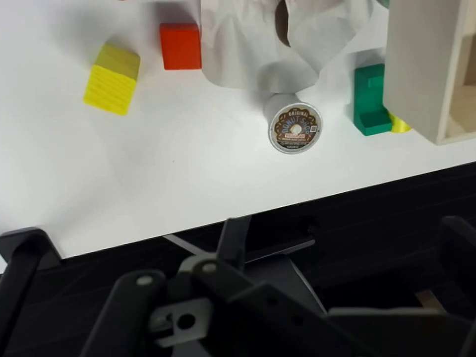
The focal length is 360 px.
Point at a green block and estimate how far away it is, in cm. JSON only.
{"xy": [369, 99], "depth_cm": 34.8}
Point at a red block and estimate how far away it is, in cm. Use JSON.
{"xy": [180, 46], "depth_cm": 26.3}
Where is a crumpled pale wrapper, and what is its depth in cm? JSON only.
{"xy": [256, 47], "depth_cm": 30.1}
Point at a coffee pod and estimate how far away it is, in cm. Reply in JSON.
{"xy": [295, 128], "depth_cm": 31.0}
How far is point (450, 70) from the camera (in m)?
0.174
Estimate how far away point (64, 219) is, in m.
0.354
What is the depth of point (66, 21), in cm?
26.4
